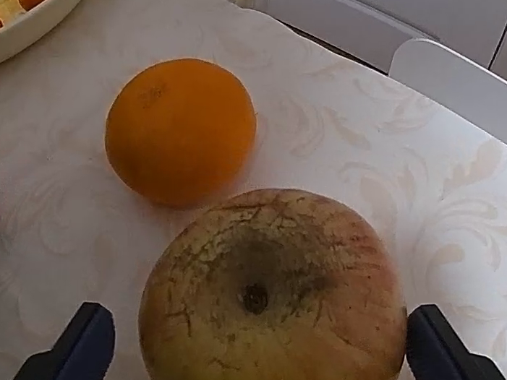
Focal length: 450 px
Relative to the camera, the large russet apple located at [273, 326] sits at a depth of 9.1 centimeters.
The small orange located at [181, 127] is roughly 5.4 centimeters across.
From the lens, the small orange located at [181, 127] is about 14.6 centimeters away.
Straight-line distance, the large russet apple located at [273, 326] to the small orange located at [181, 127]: 8.0 centimeters.
